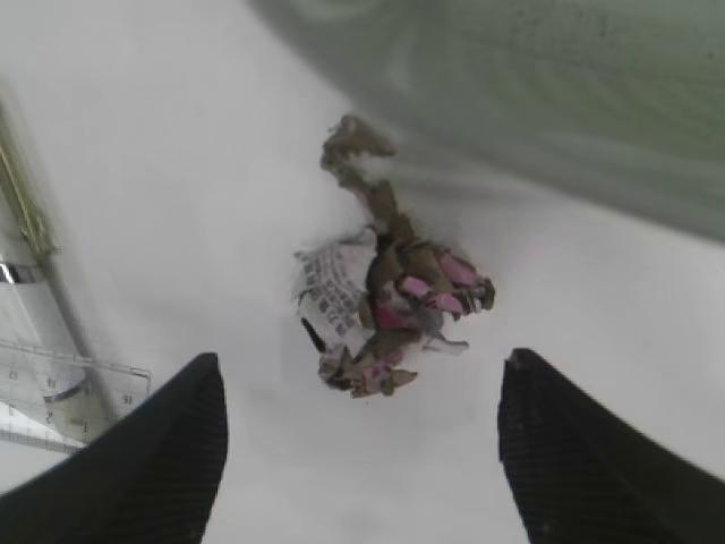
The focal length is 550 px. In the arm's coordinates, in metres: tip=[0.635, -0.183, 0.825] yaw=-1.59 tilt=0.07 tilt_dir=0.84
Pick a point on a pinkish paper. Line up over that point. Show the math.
Pinkish paper: at (391, 299)
Where the gripper would land: (360, 345)
Error right in the picture ≈ 0.007 m
Error up in the picture ≈ 0.009 m
Picture right, in the arm's axes = (cos(yaw), sin(yaw)) = (cos(-1.59), sin(-1.59)) = (-0.019, -1.000)
Picture up, in the arm's axes = (-sin(yaw), cos(yaw)) = (1.000, -0.019)
Move = error right * picture right + error up * picture up = 0.007 * (-0.019, -1.000) + 0.009 * (1.000, -0.019) = (0.009, -0.007) m
New position = tip + move = (0.635, -0.183) + (0.009, -0.007) = (0.644, -0.190) m
Distance to move = sqrt(0.009^2 + (-0.007)^2) = 0.011 m
Lined up already (within 0.02 m)? 0.011 < 0.02, so yes
